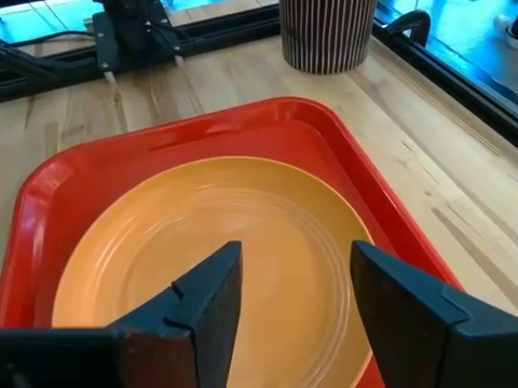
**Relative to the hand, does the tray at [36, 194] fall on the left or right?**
left

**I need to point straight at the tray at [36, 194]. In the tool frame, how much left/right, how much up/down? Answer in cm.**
24.4 to the left / 6.7 down

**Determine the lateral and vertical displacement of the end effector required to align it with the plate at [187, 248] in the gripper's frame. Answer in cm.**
8.1 to the left / 10.0 down

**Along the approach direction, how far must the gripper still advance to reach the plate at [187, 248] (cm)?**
18.3

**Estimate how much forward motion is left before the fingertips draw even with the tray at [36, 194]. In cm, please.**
23.5

